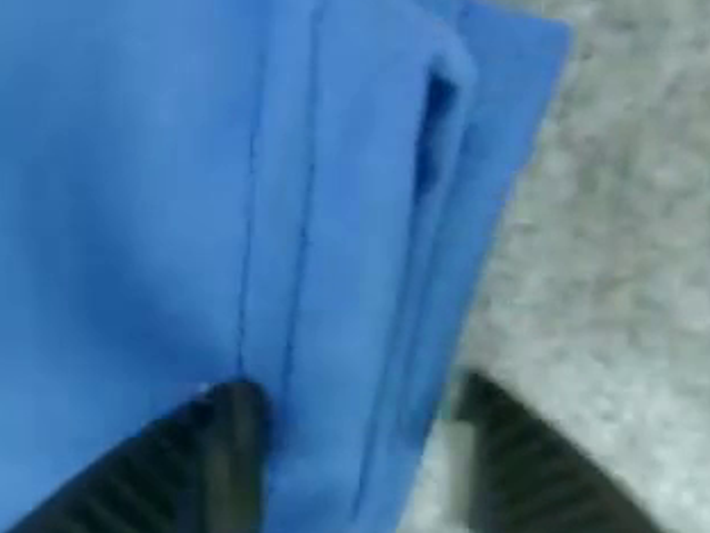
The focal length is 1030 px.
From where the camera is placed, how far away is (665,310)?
131 mm

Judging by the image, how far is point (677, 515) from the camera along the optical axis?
0.14 metres

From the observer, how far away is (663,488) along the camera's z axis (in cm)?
14.3

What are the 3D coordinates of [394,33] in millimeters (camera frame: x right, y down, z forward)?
(4, -25, 110)

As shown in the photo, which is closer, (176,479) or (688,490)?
(176,479)

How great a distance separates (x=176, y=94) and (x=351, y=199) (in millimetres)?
24

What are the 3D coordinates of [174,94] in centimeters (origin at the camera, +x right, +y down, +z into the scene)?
(-2.1, -2.0, 11.8)

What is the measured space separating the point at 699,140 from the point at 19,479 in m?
0.10

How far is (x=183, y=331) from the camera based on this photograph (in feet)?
0.44

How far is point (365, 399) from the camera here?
0.13m

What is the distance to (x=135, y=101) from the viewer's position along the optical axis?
0.392 ft

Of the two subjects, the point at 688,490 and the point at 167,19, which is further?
the point at 688,490

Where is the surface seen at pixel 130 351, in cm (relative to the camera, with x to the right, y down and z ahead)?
(-3.0, 1.1, 13.7)

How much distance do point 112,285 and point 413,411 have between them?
0.04m

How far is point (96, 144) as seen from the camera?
0.12 meters

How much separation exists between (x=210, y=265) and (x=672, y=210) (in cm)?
5.7

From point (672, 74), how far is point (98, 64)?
0.216 ft

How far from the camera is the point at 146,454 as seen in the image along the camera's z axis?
0.398ft

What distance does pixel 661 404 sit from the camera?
13.7cm

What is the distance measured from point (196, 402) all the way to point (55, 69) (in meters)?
0.04
